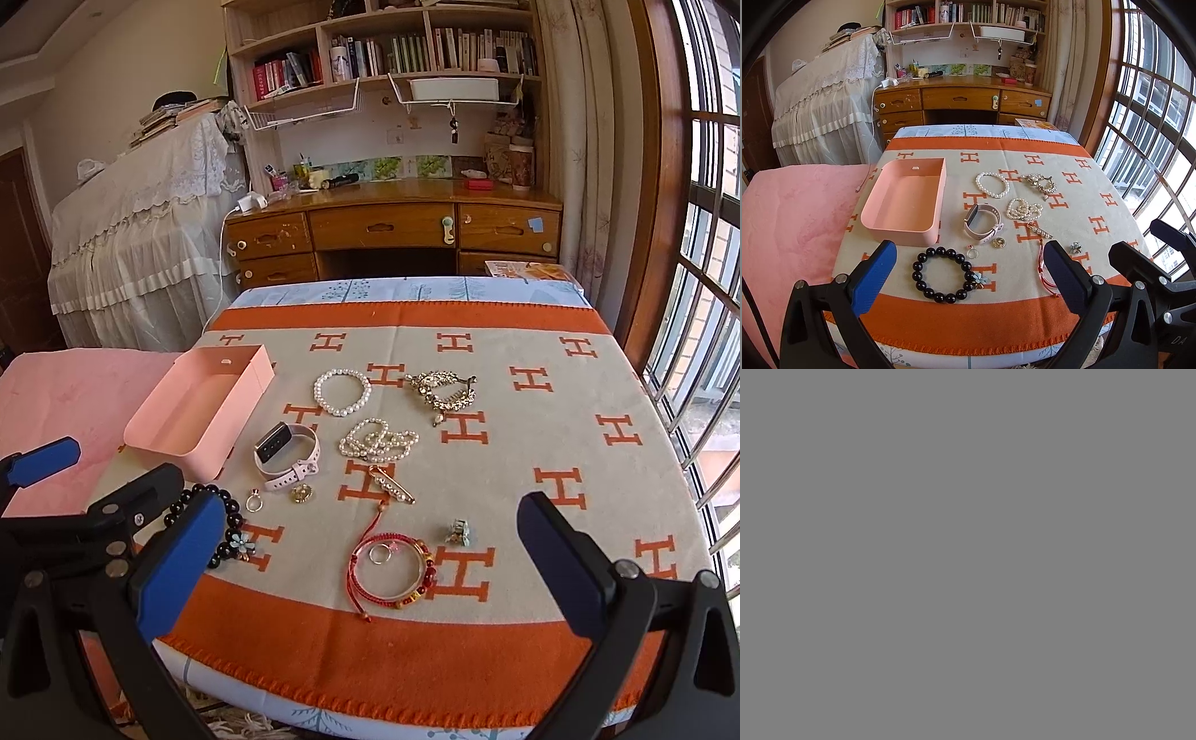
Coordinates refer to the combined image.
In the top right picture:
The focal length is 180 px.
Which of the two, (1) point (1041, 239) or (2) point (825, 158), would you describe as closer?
(1) point (1041, 239)

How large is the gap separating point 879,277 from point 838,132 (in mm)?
1407

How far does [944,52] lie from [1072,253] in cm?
162.8

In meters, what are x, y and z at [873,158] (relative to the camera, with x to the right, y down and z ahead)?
(-0.745, -0.272, 1.206)

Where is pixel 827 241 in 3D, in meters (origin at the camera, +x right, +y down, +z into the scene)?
(-0.423, 0.146, 0.381)

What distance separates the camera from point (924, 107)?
1024mm

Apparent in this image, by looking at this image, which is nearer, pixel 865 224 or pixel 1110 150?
pixel 865 224

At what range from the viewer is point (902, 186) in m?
0.360

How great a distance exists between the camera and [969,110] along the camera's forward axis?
3.495 ft

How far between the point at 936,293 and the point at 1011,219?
0.588 feet

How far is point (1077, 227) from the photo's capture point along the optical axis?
0.288m

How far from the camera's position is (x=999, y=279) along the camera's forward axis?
22.8cm

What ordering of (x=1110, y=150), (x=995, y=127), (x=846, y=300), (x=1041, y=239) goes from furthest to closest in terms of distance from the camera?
(x=1110, y=150), (x=995, y=127), (x=1041, y=239), (x=846, y=300)

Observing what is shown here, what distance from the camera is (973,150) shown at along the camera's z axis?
464 millimetres

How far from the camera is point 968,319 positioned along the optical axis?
186 millimetres

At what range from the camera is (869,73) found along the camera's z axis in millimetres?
893

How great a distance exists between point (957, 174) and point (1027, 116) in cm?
88.6
